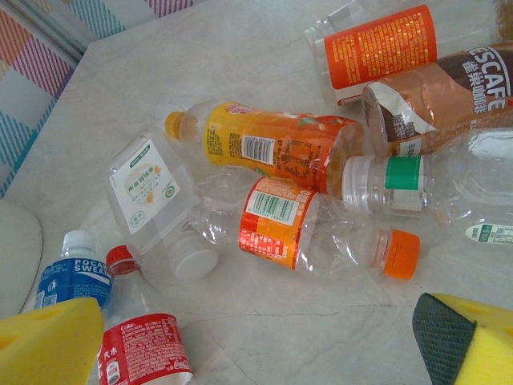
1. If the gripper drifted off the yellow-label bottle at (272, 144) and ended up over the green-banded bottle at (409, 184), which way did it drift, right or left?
right
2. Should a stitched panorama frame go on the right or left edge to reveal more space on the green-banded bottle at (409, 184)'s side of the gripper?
right
